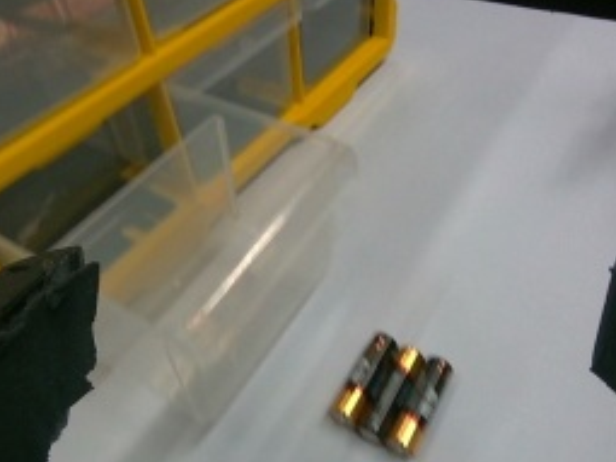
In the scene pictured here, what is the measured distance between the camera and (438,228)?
1.095 ft

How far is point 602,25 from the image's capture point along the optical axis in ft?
1.655

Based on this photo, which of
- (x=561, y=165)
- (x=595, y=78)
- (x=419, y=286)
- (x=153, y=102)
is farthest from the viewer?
(x=595, y=78)

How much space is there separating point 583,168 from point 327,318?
0.214m

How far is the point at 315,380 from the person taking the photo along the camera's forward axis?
26.4 centimetres

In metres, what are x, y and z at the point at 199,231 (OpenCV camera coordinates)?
(-0.063, 0.000, 0.302)

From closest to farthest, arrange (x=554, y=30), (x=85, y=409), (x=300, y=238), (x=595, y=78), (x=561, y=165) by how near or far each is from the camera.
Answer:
(x=300, y=238) < (x=85, y=409) < (x=561, y=165) < (x=595, y=78) < (x=554, y=30)

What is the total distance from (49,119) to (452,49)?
37.9cm

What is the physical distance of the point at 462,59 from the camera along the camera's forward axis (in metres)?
0.479

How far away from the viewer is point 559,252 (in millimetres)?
314

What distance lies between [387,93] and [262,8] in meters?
0.161

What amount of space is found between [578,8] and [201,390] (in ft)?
1.800

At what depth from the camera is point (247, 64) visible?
333 millimetres

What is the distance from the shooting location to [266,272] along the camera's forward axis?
0.206m

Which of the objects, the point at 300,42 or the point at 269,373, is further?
the point at 300,42

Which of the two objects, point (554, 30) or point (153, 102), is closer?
point (153, 102)

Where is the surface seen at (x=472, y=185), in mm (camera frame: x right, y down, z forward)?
(111, -31, 361)

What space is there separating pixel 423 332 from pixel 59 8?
0.754 feet

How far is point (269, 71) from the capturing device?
0.357 m

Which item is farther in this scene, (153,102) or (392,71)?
(392,71)

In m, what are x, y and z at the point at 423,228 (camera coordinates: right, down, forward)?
(0.073, -0.001, 0.334)

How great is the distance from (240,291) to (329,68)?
0.282m

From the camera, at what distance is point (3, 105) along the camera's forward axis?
21.1 centimetres
